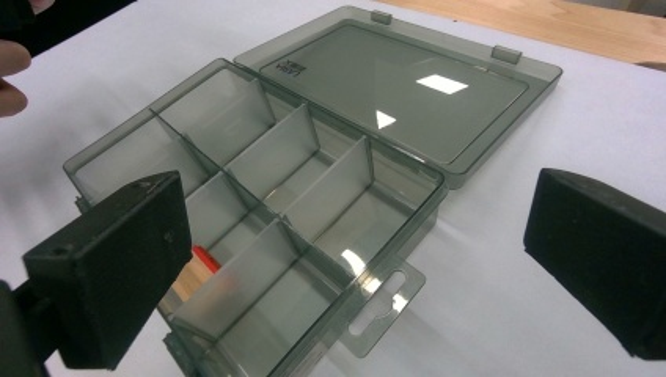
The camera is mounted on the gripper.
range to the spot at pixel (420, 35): 29.6 cm
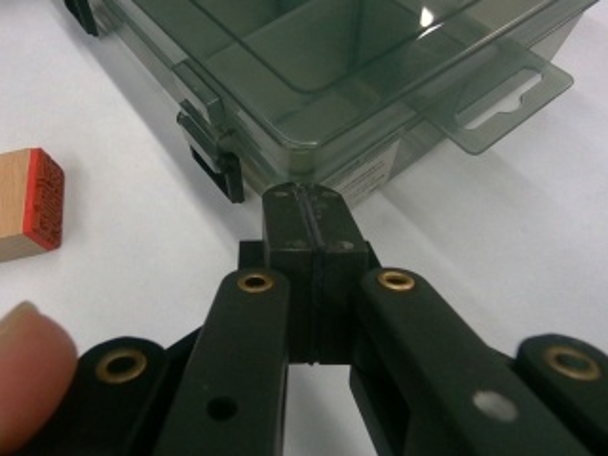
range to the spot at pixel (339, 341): 8.2 cm
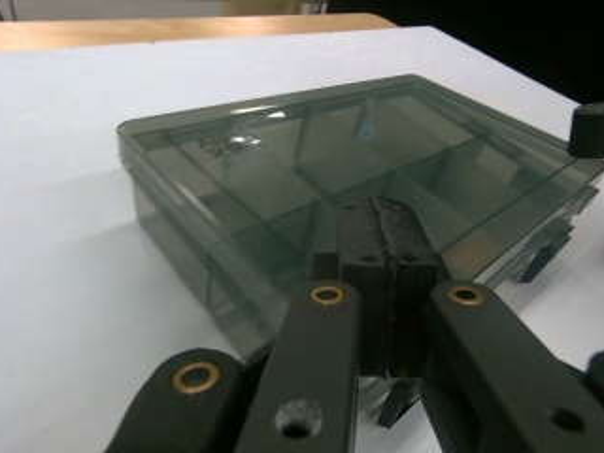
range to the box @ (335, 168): 18.0 cm
